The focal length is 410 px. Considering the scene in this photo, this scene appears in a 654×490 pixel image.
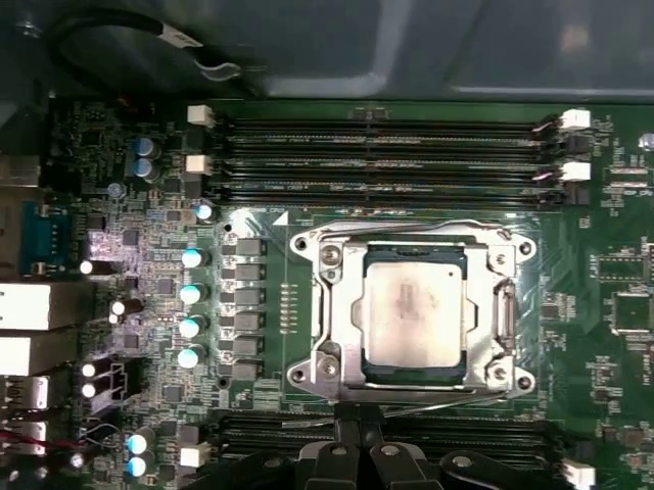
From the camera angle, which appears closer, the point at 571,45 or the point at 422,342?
the point at 571,45

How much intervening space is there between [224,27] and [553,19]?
0.334 ft

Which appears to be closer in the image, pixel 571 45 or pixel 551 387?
pixel 571 45

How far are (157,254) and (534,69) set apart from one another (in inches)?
6.58

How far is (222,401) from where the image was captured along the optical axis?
172 millimetres

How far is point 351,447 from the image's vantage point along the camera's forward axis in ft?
0.357

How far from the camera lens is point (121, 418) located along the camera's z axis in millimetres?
172

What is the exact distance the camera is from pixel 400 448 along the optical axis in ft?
0.357

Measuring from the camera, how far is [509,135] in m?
0.167

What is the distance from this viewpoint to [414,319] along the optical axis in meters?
0.162

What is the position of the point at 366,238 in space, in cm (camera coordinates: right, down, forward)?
(1.7, -0.5, 17.0)

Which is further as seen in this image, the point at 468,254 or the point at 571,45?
the point at 468,254

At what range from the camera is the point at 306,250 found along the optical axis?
17.1 centimetres

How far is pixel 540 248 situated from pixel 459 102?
0.231 feet

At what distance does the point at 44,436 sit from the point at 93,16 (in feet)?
0.506

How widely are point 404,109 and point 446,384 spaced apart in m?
0.116

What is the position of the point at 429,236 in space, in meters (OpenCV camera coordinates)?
(0.044, -0.006, 0.169)

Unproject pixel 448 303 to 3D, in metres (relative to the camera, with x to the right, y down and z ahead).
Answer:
(0.049, 0.021, 0.162)

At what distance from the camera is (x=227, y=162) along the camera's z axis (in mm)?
170

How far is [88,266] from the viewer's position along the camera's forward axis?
163 mm

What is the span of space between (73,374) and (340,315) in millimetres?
119
